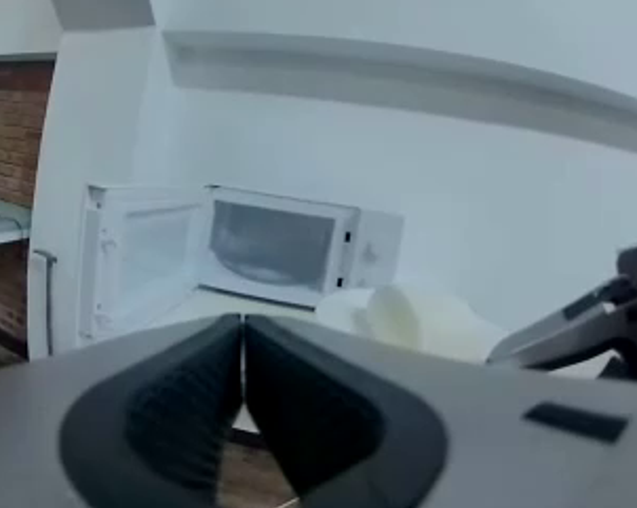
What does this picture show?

A gripper camera's view of a white microwave with its door open, standing against a white wall.

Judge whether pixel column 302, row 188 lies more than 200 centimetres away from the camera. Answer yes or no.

No

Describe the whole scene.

A white microwave with its door swung open sits on a light surface against a white wall, with pale, blurry objects to its right. Dark gripper fingers fill the lower foreground, and another black and grey device is at the right edge. Part of a brick wall is visible on the far left.

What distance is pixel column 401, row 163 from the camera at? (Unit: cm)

~100.9 centimetres

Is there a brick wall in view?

Yes, part of a brick wall shows at the left edge.

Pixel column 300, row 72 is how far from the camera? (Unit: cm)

~92.5 centimetres

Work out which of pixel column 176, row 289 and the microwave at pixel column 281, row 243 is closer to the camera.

Pixel column 176, row 289

